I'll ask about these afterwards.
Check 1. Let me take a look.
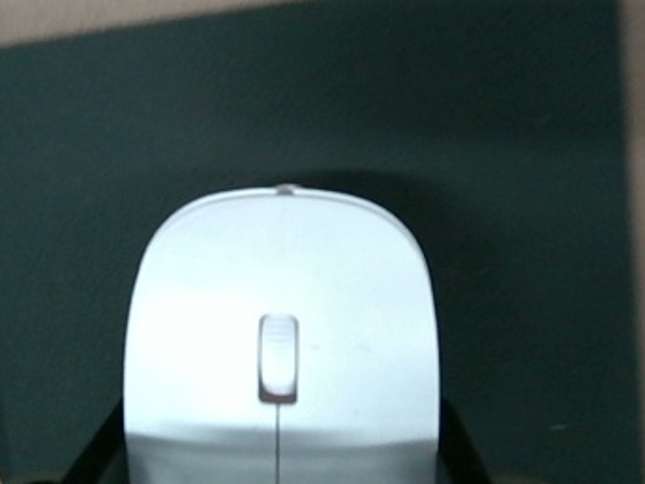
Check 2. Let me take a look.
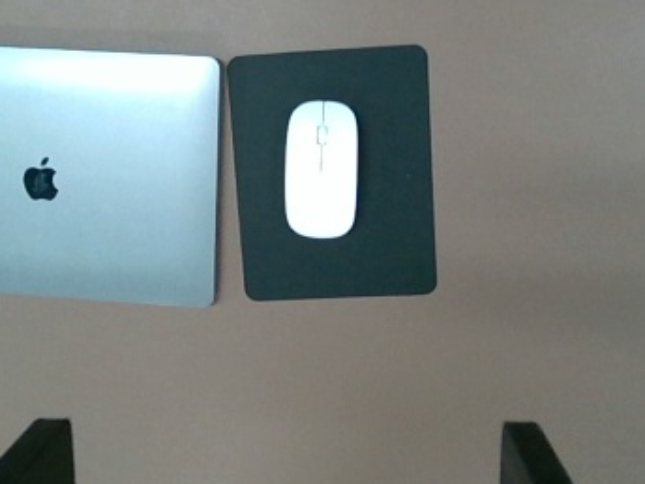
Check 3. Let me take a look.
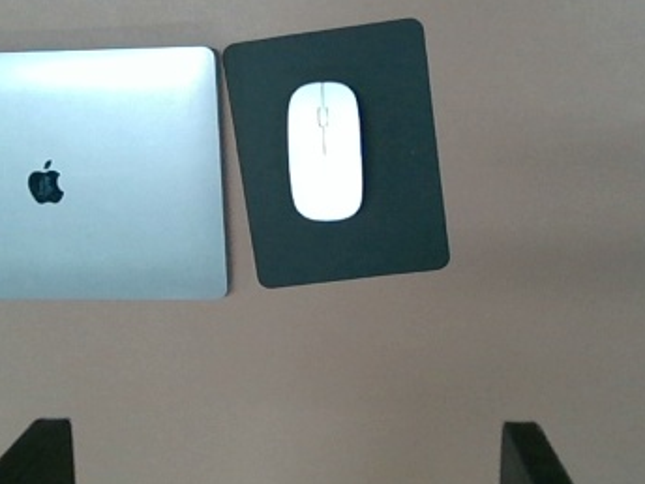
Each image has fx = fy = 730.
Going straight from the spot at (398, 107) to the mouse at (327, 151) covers 2.7 in.
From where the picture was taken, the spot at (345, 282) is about 24.6 in away.
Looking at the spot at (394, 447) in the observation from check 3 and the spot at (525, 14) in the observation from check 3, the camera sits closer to the spot at (525, 14) in the observation from check 3.
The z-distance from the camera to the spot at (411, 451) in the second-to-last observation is 25.9 in.
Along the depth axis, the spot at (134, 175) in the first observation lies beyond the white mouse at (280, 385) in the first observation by 1.1 in.
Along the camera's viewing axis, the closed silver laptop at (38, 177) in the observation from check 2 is 24.2 in out.
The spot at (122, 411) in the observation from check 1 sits 6.0 in from the camera.
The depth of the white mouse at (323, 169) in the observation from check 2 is 22.9 in.
